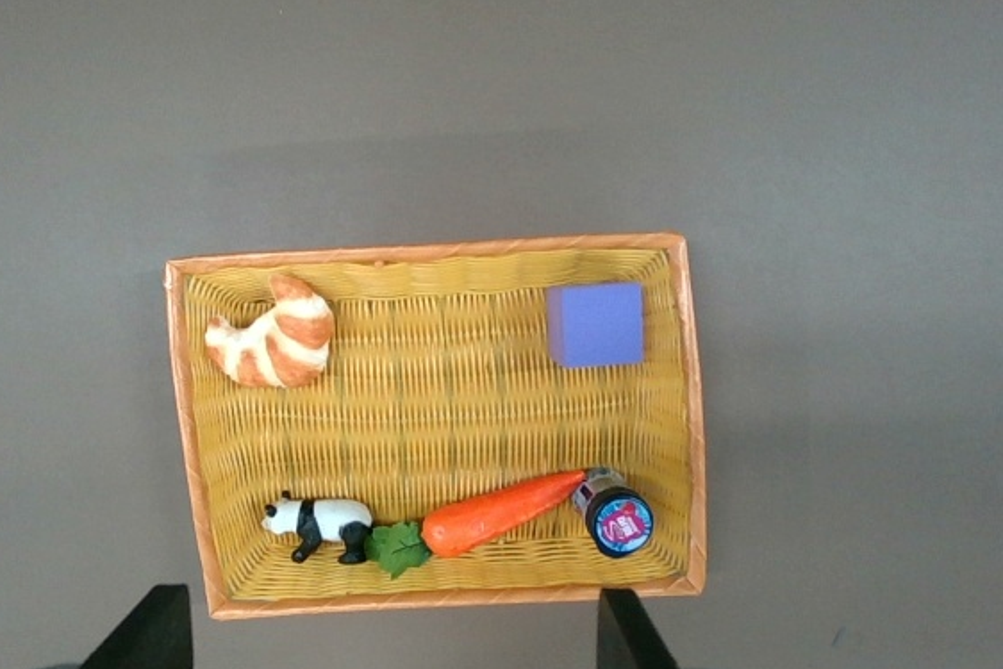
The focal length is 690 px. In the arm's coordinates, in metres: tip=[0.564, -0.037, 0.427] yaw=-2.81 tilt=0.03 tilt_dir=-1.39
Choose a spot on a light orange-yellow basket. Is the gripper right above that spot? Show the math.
Light orange-yellow basket: at (441, 404)
Spot straight below the gripper: (424, 410)
Gap right in the image ≈ 0.015 m
Gap up in the image ≈ 0.006 m
Image right, in the arm's axes = (cos(yaw), sin(yaw)) = (cos(-2.81), sin(-2.81)) = (-0.946, -0.326)
Image up, in the arm's axes = (-sin(yaw), cos(yaw)) = (0.326, -0.946)
Move = gap right × image right + gap up × image up = 0.015 × (-0.946, -0.326) + 0.006 × (0.326, -0.946) = (-0.012, -0.011) m
Target = tip + move = (0.564, -0.037) + (-0.012, -0.011) = (0.552, -0.048) m
Length of the move = √((-0.012)² + (-0.011)²) = 0.016 m
Lined up (within 0.02 m)? 0.016 < 0.02, so yes
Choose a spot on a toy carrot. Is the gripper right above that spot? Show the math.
Toy carrot: at (470, 521)
Spot straight below the gripper: (424, 410)
Gap right in the image ≈ 0.036 m
Gap up in the image ≈ -0.090 m
Image right, in the arm's axes = (cos(yaw), sin(yaw)) = (cos(-2.81), sin(-2.81)) = (-0.946, -0.326)
Image up, in the arm's axes = (-sin(yaw), cos(yaw)) = (0.326, -0.946)
Move = gap right × image right + gap up × image up = 0.036 × (-0.946, -0.326) + (-0.090) × (0.326, -0.946) = (-0.063, 0.073) m
Target = tip + move = (0.564, -0.037) + (-0.063, 0.073) = (0.501, 0.036) m
Length of the move = √((-0.063)² + 0.073²) = 0.096 m
Lined up (within 0.02 m)? 0.096 ≥ 0.02, so no
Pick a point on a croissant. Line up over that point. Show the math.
Croissant: at (282, 350)
Spot straight below the gripper: (424, 410)
Gap right in the image ≈ -0.108 m
Gap up in the image ≈ 0.056 m
Image right, in the arm's axes = (cos(yaw), sin(yaw)) = (cos(-2.81), sin(-2.81)) = (-0.946, -0.326)
Image up, in the arm's axes = (-sin(yaw), cos(yaw)) = (0.326, -0.946)
Move = gap right × image right + gap up × image up = -0.108 × (-0.946, -0.326) + 0.056 × (0.326, -0.946) = (0.120, -0.018) m
Target = tip + move = (0.564, -0.037) + (0.120, -0.018) = (0.684, -0.055) m
Length of the move = √(0.120² + (-0.018)²) = 0.121 m
Lined up already (within 0.02 m)? 0.121 ≥ 0.02, so no
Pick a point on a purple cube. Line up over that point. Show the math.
Purple cube: at (593, 320)
Spot straight below the gripper: (424, 410)
Gap right in the image ≈ 0.131 m
Gap up in the image ≈ 0.073 m
Image right, in the arm's axes = (cos(yaw), sin(yaw)) = (cos(-2.81), sin(-2.81)) = (-0.946, -0.326)
Image up, in the arm's axes = (-sin(yaw), cos(yaw)) = (0.326, -0.946)
Move = gap right × image right + gap up × image up = 0.131 × (-0.946, -0.326) + 0.073 × (0.326, -0.946) = (-0.100, -0.112) m
Target = tip + move = (0.564, -0.037) + (-0.100, -0.112) = (0.464, -0.149) m
Length of the move = √((-0.100)² + (-0.112)²) = 0.150 m
Lined up already (within 0.02 m)? 0.150 ≥ 0.02, so no
